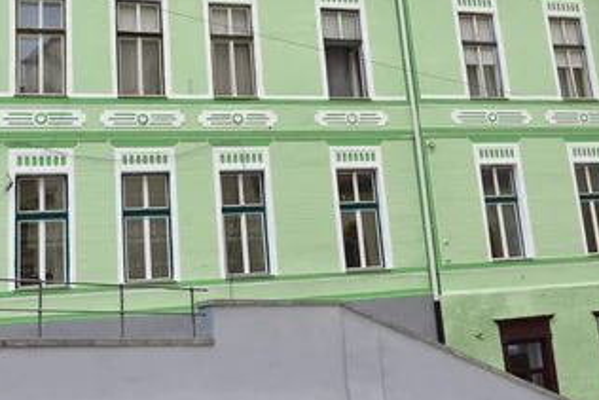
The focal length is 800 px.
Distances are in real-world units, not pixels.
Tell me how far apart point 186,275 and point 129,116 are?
120 inches

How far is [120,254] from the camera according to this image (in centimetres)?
1368

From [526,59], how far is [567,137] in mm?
1916

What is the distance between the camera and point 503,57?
17347mm

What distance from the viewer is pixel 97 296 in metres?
13.4

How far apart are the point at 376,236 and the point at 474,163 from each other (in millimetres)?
2691

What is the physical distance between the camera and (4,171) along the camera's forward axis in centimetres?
1331

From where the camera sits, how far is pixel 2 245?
13020mm

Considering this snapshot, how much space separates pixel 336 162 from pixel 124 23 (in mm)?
4831

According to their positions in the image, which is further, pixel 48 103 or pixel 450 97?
pixel 450 97

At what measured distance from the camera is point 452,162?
16.3m

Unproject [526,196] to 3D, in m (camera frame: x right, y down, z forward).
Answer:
(4.69, -0.09, 16.69)

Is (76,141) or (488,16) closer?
(76,141)

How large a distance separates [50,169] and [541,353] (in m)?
10.1

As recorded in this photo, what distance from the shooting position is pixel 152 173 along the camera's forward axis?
14291 millimetres

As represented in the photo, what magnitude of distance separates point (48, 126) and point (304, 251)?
5.11 m

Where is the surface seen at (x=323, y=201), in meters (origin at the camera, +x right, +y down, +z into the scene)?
(0.45, 0.03, 15.23)

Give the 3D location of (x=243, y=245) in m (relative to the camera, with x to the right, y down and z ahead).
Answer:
(-1.02, 0.82, 14.60)

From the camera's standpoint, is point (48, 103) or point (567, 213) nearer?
point (48, 103)

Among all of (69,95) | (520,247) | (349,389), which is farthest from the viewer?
(520,247)

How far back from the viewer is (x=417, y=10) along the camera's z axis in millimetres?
16901

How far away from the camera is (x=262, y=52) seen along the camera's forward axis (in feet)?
51.0

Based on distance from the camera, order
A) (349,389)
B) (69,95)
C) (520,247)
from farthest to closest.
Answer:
(520,247)
(69,95)
(349,389)
